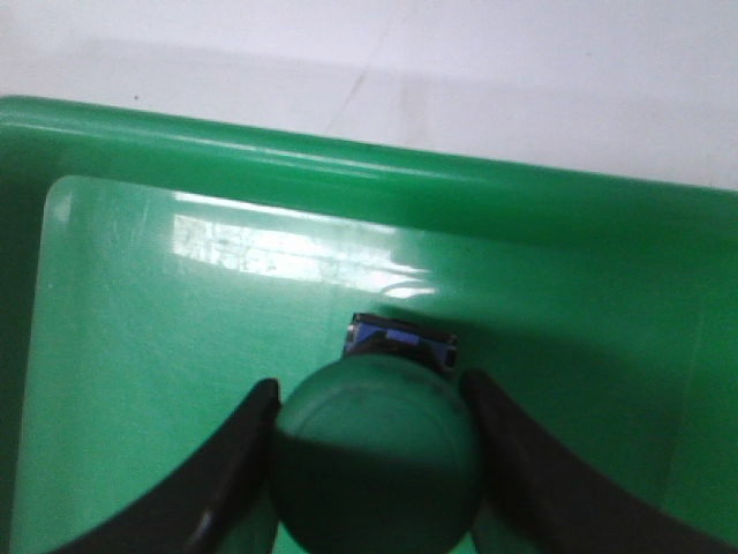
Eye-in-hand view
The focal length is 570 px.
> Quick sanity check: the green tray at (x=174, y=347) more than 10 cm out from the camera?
Yes.
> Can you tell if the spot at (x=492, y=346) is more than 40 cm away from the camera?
No.
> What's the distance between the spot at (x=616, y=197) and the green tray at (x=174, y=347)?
Approx. 14.4 cm.
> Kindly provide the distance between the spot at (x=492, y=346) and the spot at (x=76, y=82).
Approx. 16.3 cm.
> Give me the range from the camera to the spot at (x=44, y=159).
Approx. 18.3 cm.
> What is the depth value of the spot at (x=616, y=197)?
Approx. 14.2 cm.
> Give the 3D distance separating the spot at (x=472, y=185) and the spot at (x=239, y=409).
Approx. 8.4 cm.
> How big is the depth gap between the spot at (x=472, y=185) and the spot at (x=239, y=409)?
Approx. 5.0 cm.
